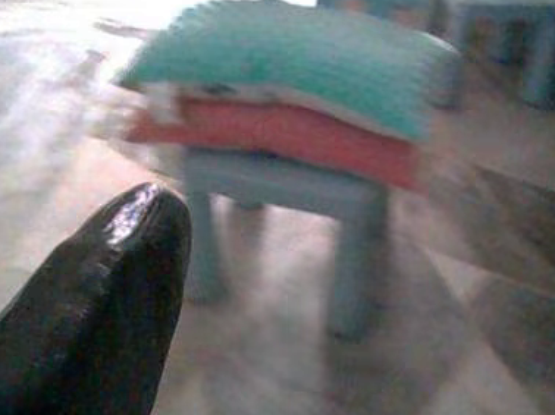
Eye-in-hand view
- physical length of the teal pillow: 0.391 metres
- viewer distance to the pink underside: 0.844 metres
